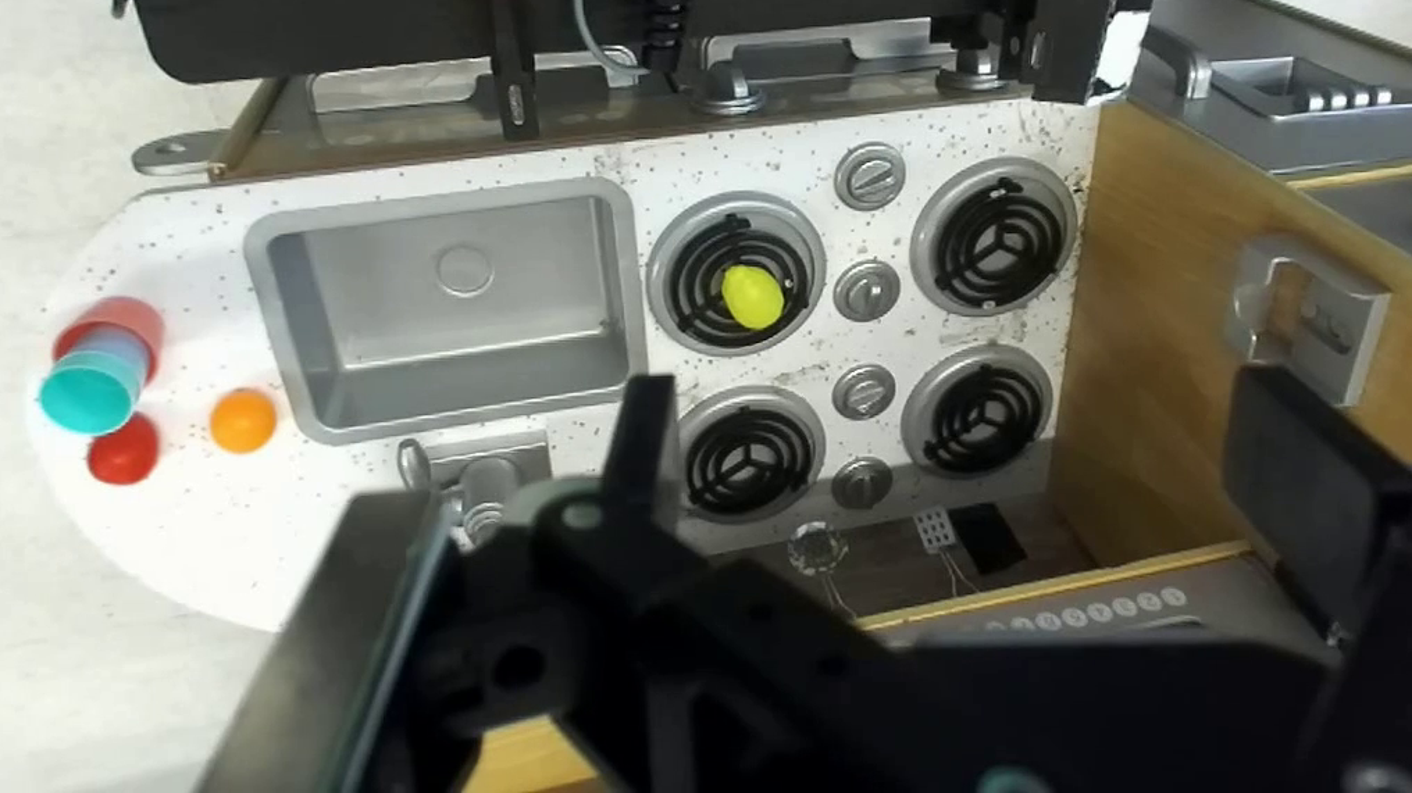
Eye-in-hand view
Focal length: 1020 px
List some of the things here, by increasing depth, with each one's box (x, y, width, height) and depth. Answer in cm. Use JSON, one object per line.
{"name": "turquoise cup", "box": [38, 325, 112, 111], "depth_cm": 59.3}
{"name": "red cup", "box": [51, 296, 113, 85], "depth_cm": 64.9}
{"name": "red tomato", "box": [86, 412, 72, 73], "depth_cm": 68.0}
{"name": "orange ball", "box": [210, 389, 67, 64], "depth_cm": 68.3}
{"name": "yellow lemon", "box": [721, 265, 64, 66], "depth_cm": 72.0}
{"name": "metal sink", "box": [245, 179, 401, 265], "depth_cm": 77.2}

